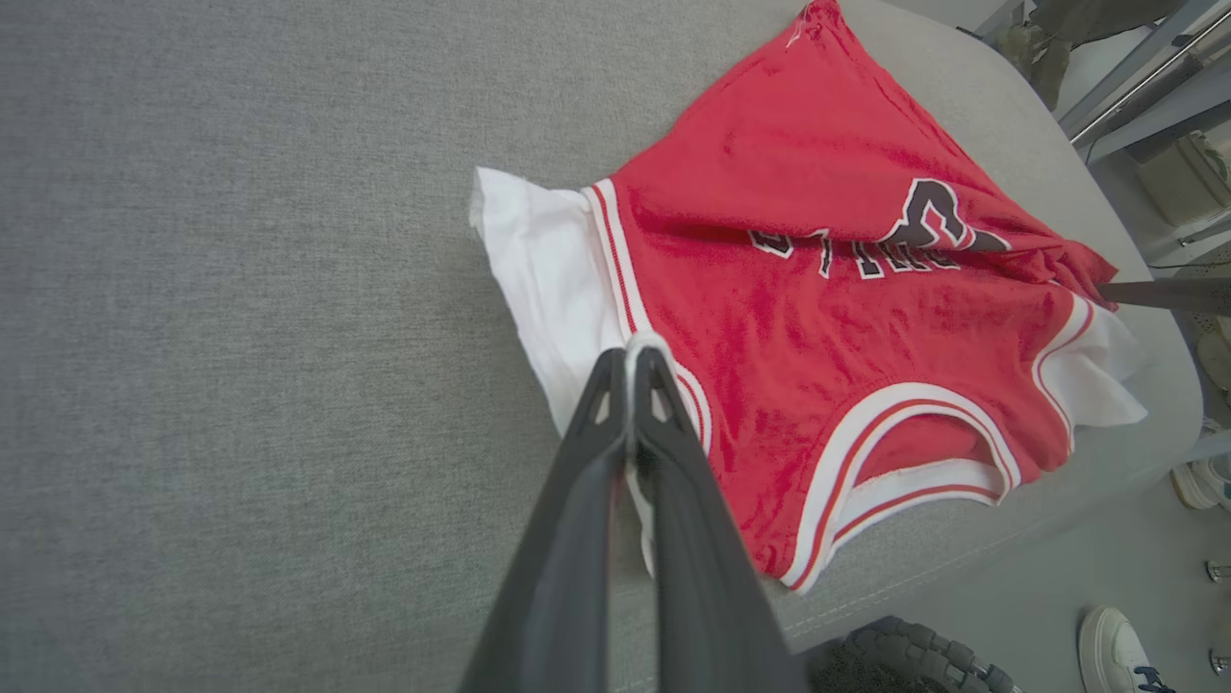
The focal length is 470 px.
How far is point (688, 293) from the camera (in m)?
0.21
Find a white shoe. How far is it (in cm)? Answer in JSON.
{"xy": [1104, 622], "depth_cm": 63.5}
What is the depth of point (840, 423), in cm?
21.8
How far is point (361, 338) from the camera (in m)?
0.17
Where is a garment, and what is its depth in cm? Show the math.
Position in the image: (882, 319)
Opposite edges: (706, 91), (915, 505)
Apparent size = √((915 − 706)² + (505 − 91)²) = 464 px
Real size ≈ 24.5 cm
Distance = focal length × real size / apparent size = 470 × 24.5 / 464 = 24.8 cm
